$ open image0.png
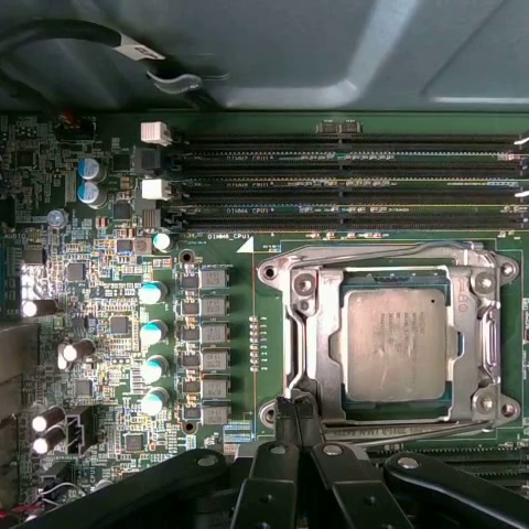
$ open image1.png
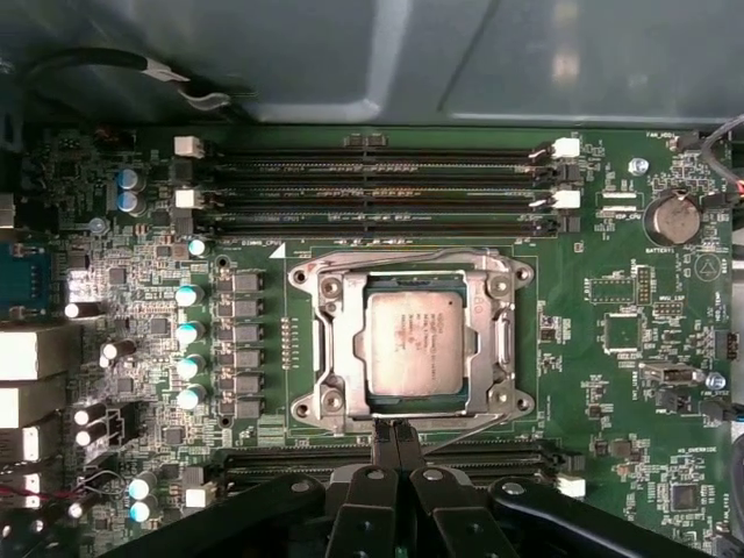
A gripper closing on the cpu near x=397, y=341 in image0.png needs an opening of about 1.6 inches.
